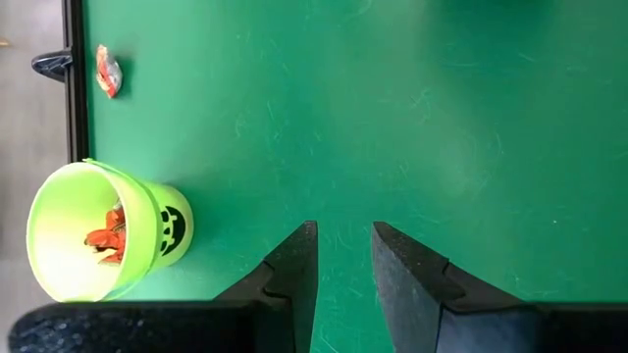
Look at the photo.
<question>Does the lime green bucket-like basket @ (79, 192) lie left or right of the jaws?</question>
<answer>Left.</answer>
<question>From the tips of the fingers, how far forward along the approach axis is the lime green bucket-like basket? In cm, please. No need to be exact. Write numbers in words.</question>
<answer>Twenty-five centimetres.</answer>
